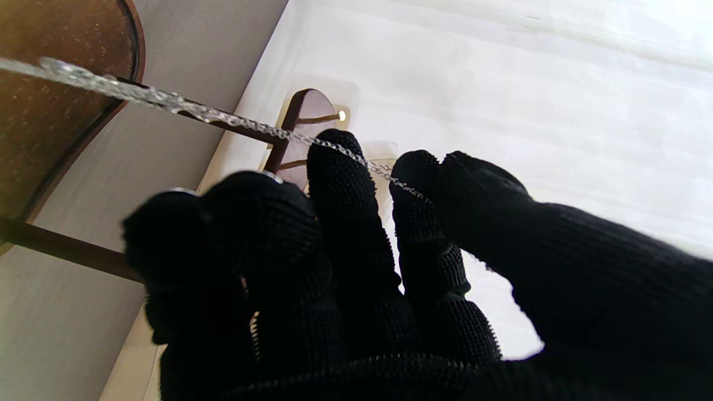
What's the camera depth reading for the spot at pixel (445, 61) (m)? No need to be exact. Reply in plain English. It's roughly 0.54 m from the lens.
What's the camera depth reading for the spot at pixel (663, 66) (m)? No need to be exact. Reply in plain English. Approximately 0.55 m.
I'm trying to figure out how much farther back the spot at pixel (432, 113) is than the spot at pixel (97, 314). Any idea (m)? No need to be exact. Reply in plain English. 0.17 m more distance.
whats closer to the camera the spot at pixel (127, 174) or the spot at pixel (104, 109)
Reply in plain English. The spot at pixel (104, 109), by the look of it.
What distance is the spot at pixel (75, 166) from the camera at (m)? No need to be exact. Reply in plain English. The depth is 0.26 m.
